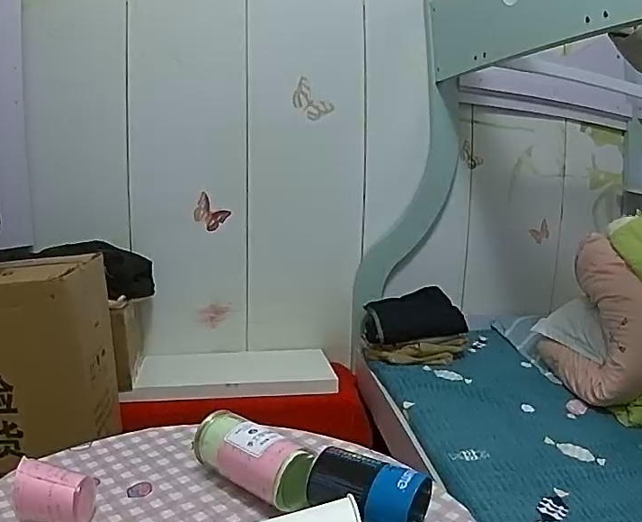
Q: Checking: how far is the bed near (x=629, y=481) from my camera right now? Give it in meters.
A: about 1.05 m
